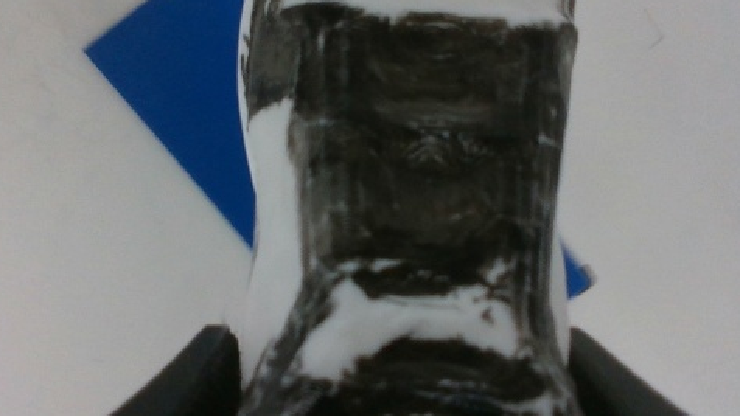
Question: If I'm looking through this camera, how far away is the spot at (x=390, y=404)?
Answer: Measured from the camera, the spot at (x=390, y=404) is 74 mm away.

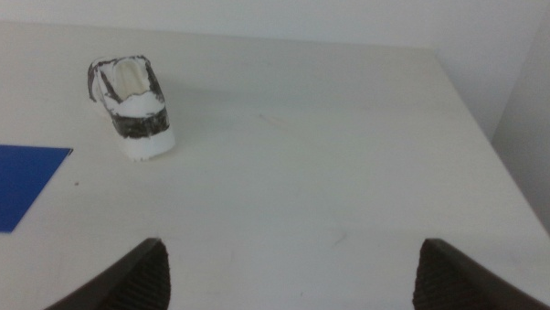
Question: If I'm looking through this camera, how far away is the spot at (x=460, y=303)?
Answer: Measured from the camera, the spot at (x=460, y=303) is 95 mm away.

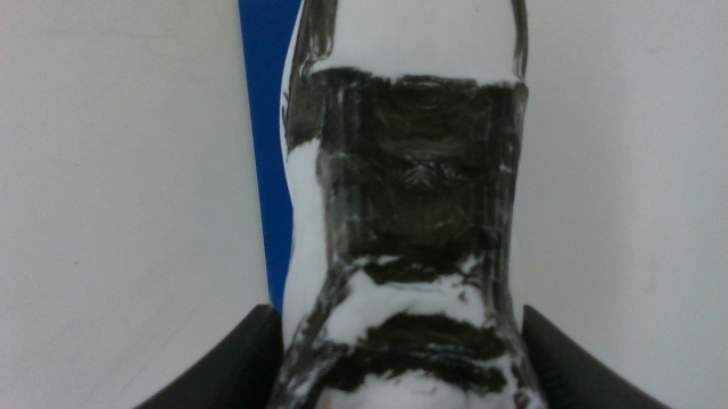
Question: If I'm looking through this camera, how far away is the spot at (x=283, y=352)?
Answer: Measured from the camera, the spot at (x=283, y=352) is 108 mm away.

